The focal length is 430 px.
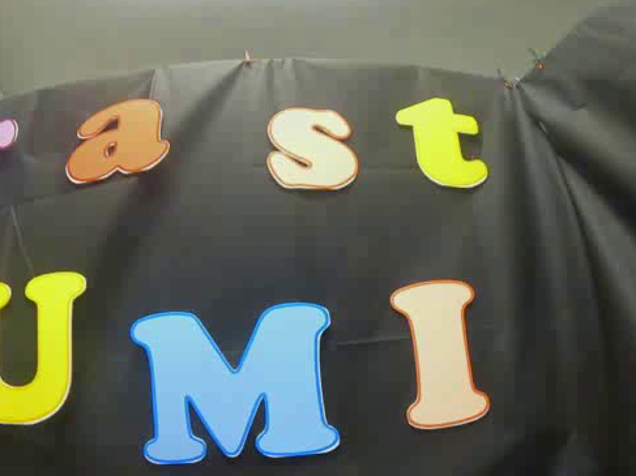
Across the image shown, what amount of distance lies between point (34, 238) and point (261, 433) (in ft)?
2.002

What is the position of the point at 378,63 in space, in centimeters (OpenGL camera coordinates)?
(16.1, 53.7, -102.3)

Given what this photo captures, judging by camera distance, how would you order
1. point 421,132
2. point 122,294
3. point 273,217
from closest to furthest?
point 122,294
point 273,217
point 421,132

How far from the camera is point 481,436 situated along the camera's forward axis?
0.663 metres

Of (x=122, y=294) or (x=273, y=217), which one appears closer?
(x=122, y=294)

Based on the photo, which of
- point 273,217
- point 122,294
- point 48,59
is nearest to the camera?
point 122,294

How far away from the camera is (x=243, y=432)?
0.609 meters

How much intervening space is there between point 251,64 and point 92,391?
0.888 meters

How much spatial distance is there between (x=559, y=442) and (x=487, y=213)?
0.562 m

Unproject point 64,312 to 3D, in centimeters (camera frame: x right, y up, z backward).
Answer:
(-44.9, -12.6, -63.9)

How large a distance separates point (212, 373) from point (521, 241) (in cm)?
68.9

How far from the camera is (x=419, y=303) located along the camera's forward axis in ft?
2.414

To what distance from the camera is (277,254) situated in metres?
0.746

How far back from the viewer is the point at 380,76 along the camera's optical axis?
0.999 metres

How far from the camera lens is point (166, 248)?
72.2cm

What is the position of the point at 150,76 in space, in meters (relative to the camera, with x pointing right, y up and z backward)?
(-0.383, 0.475, -0.906)

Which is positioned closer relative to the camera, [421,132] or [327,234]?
[327,234]

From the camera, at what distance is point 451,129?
3.081 ft

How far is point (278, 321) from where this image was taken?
2.268 feet

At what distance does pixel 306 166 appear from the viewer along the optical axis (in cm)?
83.9

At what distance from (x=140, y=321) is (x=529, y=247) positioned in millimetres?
786

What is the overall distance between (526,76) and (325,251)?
0.883 m

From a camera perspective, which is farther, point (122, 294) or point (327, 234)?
point (327, 234)
